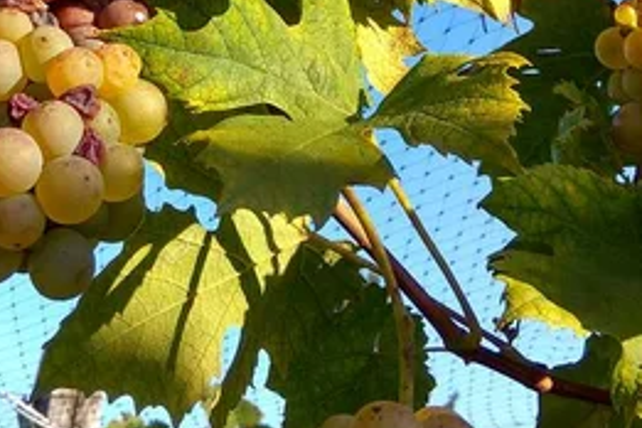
Query: For a two-finger grasp, how wide is the leaf stem at 394,298?
Result: 0.1 inches
Query: Estimate the real-world distance between the green grape leaf at 168,311 and the bunch of white grape at 43,15.
Result: 3.7 inches
